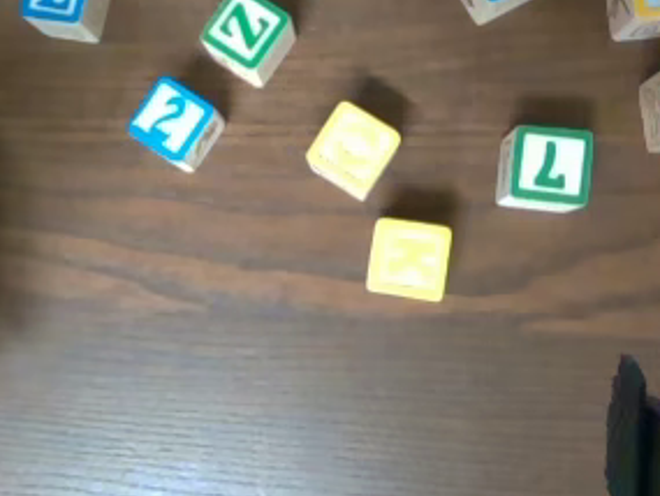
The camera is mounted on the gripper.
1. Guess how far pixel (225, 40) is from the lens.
12.7 in, roughly.
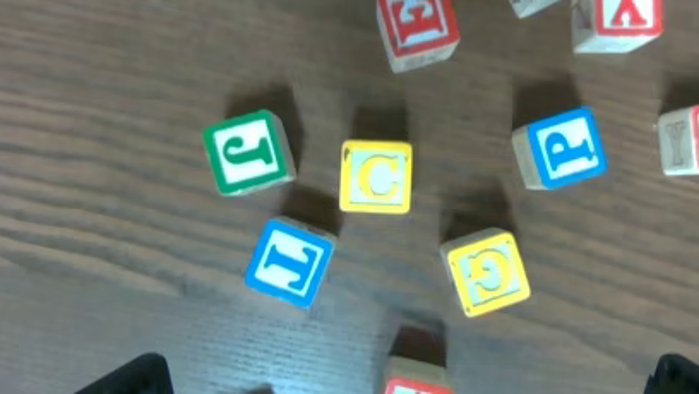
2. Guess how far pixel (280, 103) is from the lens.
10.6 in, roughly.
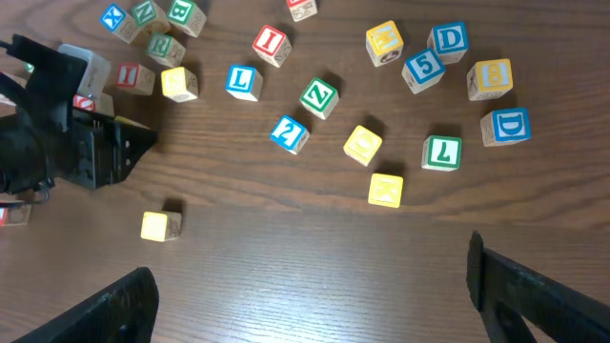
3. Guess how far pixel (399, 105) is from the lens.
13.4 in, roughly.
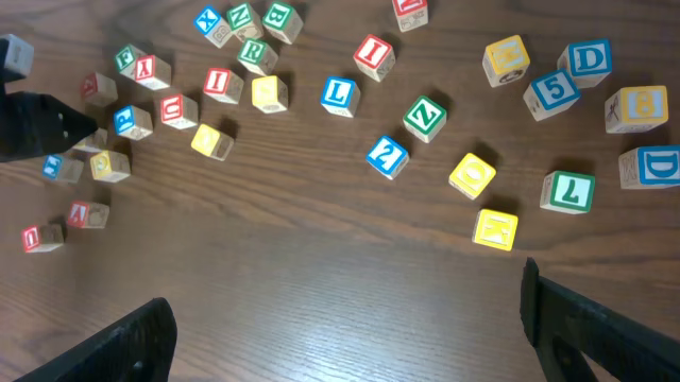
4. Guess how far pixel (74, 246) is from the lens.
18.4 in, roughly.
